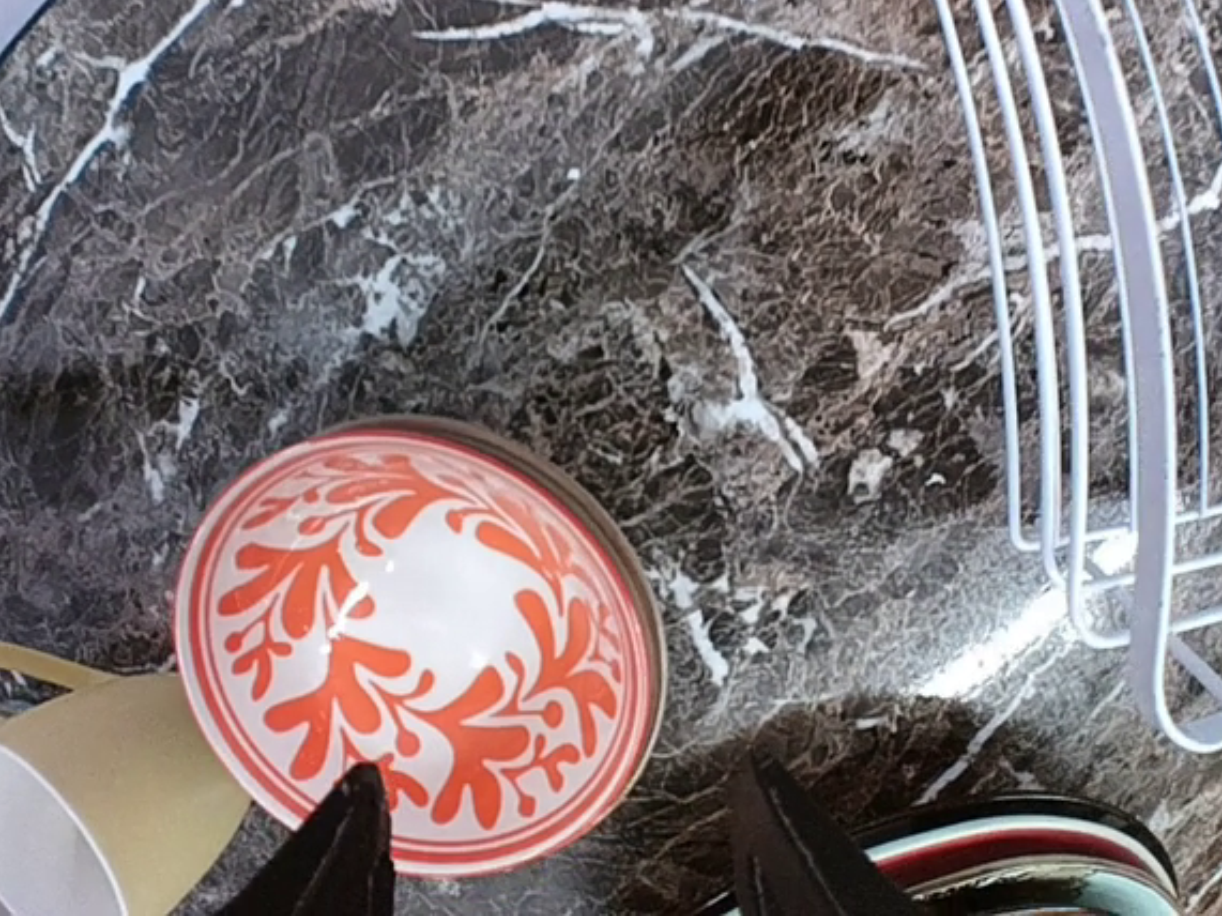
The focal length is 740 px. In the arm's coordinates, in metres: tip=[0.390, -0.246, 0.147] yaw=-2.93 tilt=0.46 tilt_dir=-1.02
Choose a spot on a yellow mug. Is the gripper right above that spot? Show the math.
Yellow mug: at (97, 803)
Spot straight below the gripper: (610, 654)
Offset right in the picture ≈ -0.136 m
Offset up in the picture ≈ -0.051 m
Picture right, in the arm's axes = (cos(yaw), sin(yaw)) = (cos(-2.93), sin(-2.93)) = (-0.978, -0.210)
Picture up, in the arm's axes = (-sin(yaw), cos(yaw)) = (0.210, -0.978)
Move = offset right × picture right + offset up × picture up = -0.136 × (-0.978, -0.210) + (-0.051) × (0.210, -0.978) = (0.122, 0.078) m
Target = tip + move = (0.390, -0.246) + (0.122, 0.078) = (0.512, -0.168) m
Length of the move = √(0.122² + 0.078²) = 0.145 m
Lined up (within 0.02 m)? 0.145 ≥ 0.02, so no
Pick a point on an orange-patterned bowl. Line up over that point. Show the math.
Orange-patterned bowl: at (405, 596)
Spot straight below the gripper: (610, 654)
Offset right in the picture ≈ -0.062 m
Offset up in the picture ≈ 0.003 m
Picture right, in the arm's axes = (cos(yaw), sin(yaw)) = (cos(-2.93), sin(-2.93)) = (-0.978, -0.210)
Picture up, in the arm's axes = (-sin(yaw), cos(yaw)) = (0.210, -0.978)
Move = offset right × picture right + offset up × picture up = -0.062 × (-0.978, -0.210) + 0.003 × (0.210, -0.978) = (0.061, 0.010) m
Target = tip + move = (0.390, -0.246) + (0.061, 0.010) = (0.451, -0.236) m
Length of the move = √(0.061² + 0.010²) = 0.062 m
Lined up already (within 0.02 m)? 0.062 ≥ 0.02, so no
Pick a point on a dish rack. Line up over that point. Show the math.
Dish rack: at (1094, 18)
Spot straight below the gripper: (610, 654)
Offset right in the picture ≈ 0.091 m
Offset up in the picture ≈ 0.116 m
Picture right, in the arm's axes = (cos(yaw), sin(yaw)) = (cos(-2.93), sin(-2.93)) = (-0.978, -0.210)
Picture up, in the arm's axes = (-sin(yaw), cos(yaw)) = (0.210, -0.978)
Move = offset right × picture right + offset up × picture up = 0.091 × (-0.978, -0.210) + 0.116 × (0.210, -0.978) = (-0.065, -0.133) m
Target = tip + move = (0.390, -0.246) + (-0.065, -0.133) = (0.325, -0.379) m
Length of the move = √((-0.065)² + (-0.133)²) = 0.148 m
Lined up already (within 0.02 m)? 0.148 ≥ 0.02, so no
